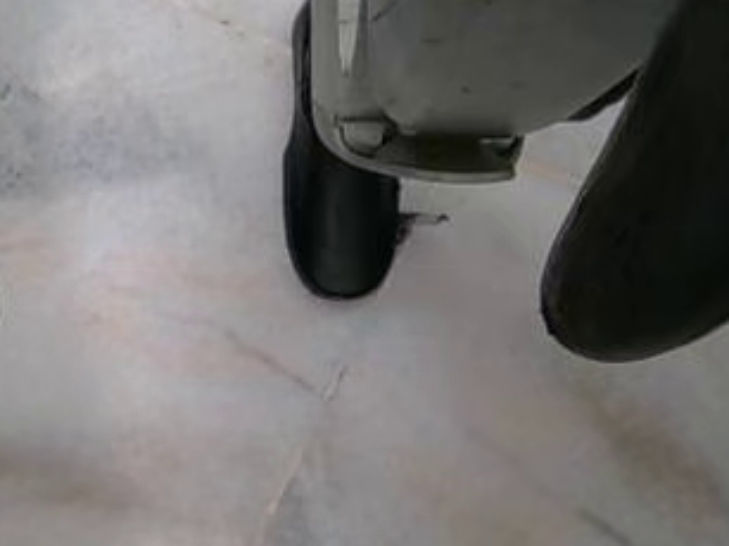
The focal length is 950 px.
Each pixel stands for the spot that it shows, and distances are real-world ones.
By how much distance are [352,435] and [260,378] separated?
6.9 centimetres

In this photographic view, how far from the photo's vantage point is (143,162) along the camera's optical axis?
61.6cm

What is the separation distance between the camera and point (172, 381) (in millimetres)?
594

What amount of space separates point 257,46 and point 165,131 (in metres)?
0.083

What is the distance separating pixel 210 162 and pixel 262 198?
4.1 centimetres

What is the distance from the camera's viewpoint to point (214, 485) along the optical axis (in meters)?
0.586

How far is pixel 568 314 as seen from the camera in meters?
0.133

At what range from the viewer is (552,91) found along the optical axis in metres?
0.230

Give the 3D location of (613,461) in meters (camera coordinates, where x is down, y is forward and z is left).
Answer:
(0.120, 0.610, -0.157)

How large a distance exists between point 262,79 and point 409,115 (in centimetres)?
37.8

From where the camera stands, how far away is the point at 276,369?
0.600 meters

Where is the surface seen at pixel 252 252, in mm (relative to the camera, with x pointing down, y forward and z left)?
(-13, 611, 72)

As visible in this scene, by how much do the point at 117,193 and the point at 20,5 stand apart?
0.138 metres

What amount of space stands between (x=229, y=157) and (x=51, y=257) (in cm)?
13.2

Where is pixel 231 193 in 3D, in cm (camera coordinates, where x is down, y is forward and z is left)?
(-5.1, 61.7, 8.7)

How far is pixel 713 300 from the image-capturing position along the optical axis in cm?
9.4

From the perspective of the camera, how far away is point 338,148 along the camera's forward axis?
0.304m

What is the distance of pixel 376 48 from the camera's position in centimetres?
25.1
